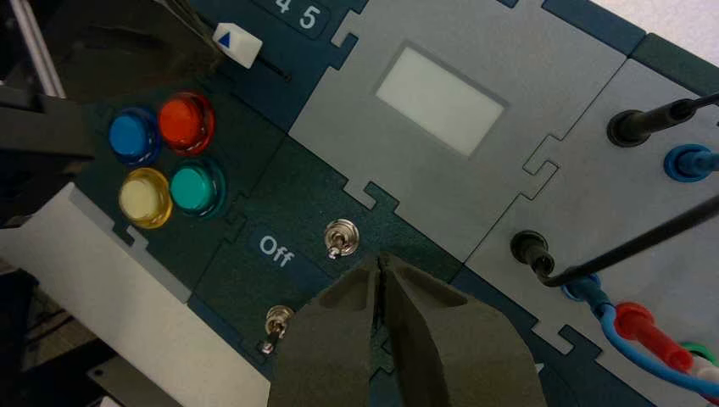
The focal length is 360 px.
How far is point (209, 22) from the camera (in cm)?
17.9
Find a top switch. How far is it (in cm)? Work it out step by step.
Position in the image: (342, 236)
Endpoints: (337, 219), (345, 256)
Apparent size = sqrt((345 - 337)^2 + (256 - 219)^2) = 38 px
True size ≈ 1.8 cm
Depth = focal length * true size / apparent size = 360 * 1.8 / 38 = 17.1 cm
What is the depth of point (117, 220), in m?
0.206
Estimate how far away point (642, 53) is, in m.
0.134
